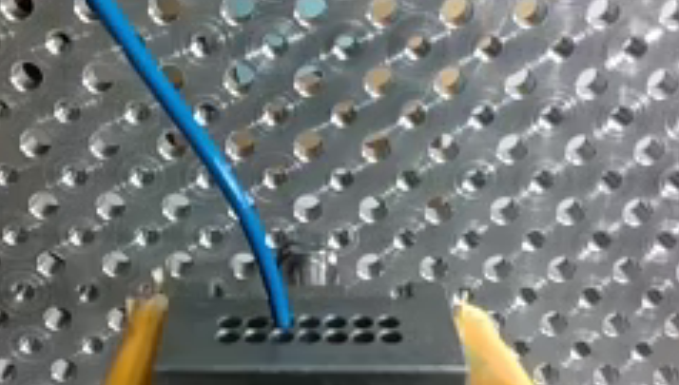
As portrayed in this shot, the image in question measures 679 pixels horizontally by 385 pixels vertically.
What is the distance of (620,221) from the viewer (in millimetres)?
270

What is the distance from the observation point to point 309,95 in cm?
24.9

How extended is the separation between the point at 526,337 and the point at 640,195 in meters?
0.059

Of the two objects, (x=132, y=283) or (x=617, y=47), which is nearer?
(x=617, y=47)

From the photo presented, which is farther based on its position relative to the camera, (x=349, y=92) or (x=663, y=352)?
(x=663, y=352)

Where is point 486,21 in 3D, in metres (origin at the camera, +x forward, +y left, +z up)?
(0.243, -0.041, 0.048)

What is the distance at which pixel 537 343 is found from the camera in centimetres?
28.7

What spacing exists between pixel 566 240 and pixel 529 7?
0.075 meters

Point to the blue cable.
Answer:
(161, 86)

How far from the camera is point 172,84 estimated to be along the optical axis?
24.7 cm

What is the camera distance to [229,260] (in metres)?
0.270

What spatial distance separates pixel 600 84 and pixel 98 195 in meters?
0.152

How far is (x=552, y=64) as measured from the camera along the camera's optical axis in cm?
24.9

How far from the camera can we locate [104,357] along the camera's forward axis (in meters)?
0.282

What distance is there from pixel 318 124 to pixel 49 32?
0.262 ft

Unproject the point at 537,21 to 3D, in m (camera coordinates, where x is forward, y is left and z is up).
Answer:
(0.244, -0.055, 0.048)

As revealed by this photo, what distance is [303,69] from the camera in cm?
24.6

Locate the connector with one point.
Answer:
(312, 355)
